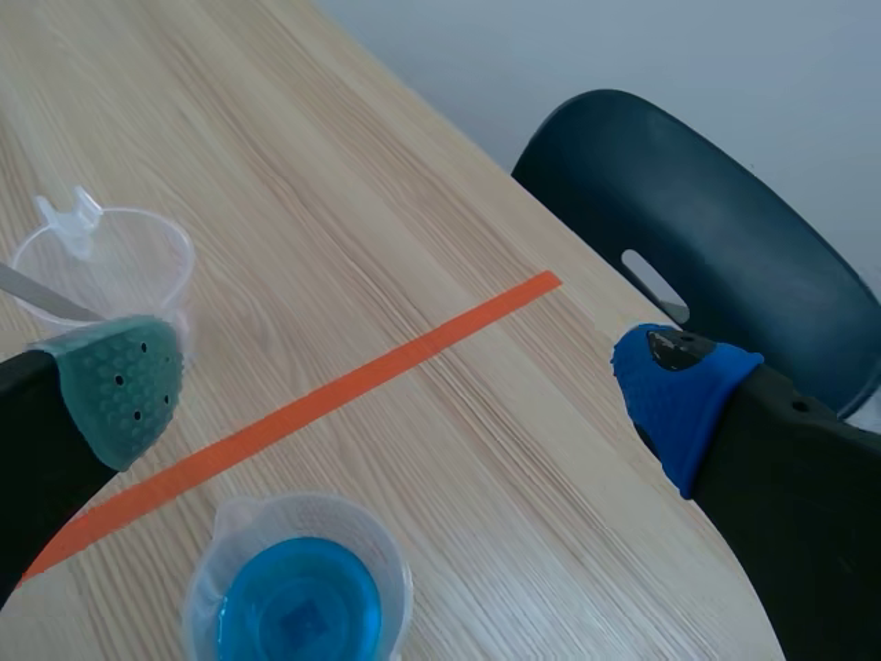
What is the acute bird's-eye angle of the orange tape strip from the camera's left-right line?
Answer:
approx. 38 degrees
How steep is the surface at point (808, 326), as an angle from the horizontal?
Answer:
approx. 53 degrees
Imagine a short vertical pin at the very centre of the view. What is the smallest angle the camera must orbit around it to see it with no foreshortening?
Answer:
approx. 52 degrees
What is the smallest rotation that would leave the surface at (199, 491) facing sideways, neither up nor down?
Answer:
approx. 90 degrees
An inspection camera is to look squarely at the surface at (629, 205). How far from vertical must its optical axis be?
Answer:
approx. 76 degrees
